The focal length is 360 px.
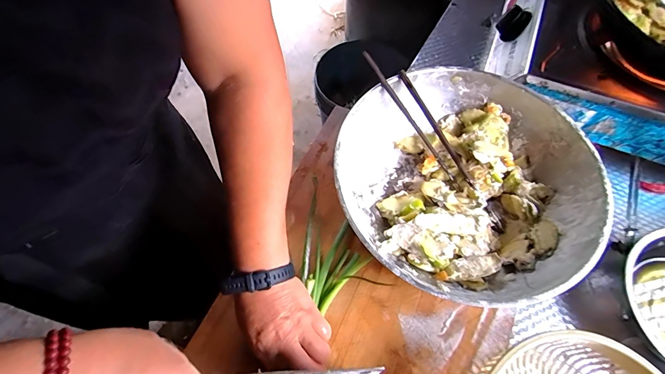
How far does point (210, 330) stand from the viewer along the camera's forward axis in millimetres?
407

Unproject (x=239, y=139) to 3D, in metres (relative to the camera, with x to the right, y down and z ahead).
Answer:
(-0.084, -0.043, 0.322)

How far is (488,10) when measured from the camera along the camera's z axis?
2.297 feet

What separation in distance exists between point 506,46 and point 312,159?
363 millimetres

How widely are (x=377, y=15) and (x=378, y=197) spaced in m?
0.793

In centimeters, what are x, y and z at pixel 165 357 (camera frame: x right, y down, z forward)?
(-12.6, 12.9, 26.9)

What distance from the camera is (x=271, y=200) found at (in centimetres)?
35.5

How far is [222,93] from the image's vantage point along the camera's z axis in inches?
12.38

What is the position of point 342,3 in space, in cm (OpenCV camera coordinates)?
(4.9, -93.0, 180.6)

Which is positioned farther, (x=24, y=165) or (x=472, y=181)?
(x=472, y=181)

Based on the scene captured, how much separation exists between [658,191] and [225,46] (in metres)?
0.609

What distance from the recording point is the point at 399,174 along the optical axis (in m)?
0.502

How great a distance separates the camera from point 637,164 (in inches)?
20.25

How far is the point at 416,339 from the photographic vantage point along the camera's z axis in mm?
408

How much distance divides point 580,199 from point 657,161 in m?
0.192

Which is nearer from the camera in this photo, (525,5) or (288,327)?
(288,327)

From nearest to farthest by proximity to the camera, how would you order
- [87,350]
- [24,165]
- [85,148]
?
[24,165], [85,148], [87,350]

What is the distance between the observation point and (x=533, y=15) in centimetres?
56.0

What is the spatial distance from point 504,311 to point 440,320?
3.08 inches

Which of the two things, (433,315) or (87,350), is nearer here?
(87,350)

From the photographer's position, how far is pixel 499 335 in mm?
412

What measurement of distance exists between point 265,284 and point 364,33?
0.965m

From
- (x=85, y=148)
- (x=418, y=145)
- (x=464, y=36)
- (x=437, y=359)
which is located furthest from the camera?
(x=464, y=36)
